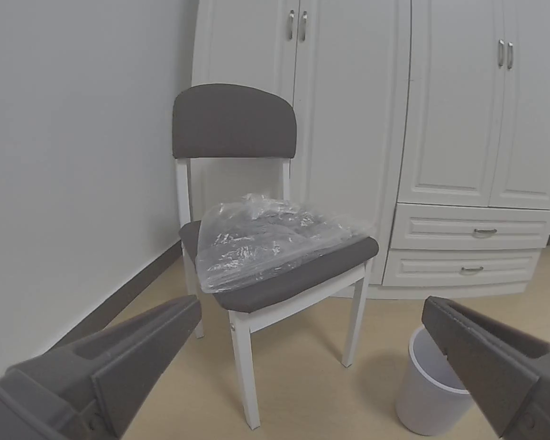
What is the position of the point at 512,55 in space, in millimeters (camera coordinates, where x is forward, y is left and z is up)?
(514, -871, 582)

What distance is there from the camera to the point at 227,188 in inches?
36.86

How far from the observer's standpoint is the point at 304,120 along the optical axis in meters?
0.789

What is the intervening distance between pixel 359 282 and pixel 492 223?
67.7 cm

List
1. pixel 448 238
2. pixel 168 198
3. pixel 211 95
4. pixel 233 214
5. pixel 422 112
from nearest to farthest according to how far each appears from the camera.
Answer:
pixel 233 214, pixel 211 95, pixel 422 112, pixel 448 238, pixel 168 198

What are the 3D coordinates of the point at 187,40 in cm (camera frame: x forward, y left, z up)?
(103.0, 48.4, 89.5)

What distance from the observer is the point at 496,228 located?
75.4 centimetres

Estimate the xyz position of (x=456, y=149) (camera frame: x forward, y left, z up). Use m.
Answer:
(0.705, -0.647, 0.237)

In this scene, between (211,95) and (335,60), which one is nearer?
(211,95)

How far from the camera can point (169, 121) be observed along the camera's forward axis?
1.076 metres

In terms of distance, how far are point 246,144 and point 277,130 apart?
11.7cm

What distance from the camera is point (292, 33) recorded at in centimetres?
68.4

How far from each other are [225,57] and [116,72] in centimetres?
39.9

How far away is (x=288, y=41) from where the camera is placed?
0.699m

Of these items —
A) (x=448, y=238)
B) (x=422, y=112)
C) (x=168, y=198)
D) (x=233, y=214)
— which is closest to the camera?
(x=233, y=214)

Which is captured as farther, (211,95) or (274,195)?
(274,195)

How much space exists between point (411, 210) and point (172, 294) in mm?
1024

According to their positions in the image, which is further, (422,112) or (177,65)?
(177,65)

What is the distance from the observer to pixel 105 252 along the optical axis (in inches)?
32.35

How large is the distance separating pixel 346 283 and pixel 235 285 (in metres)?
0.275

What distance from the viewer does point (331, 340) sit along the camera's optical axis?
2.648 ft

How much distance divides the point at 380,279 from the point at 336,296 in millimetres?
203

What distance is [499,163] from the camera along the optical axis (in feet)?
2.231
